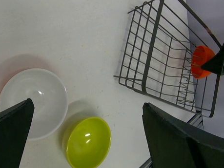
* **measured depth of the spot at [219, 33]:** 72.3 cm
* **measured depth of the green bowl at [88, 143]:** 42.5 cm
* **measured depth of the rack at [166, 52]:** 64.1 cm
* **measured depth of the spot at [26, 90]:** 33.6 cm
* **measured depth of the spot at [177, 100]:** 69.2 cm
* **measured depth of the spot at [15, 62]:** 31.9 cm
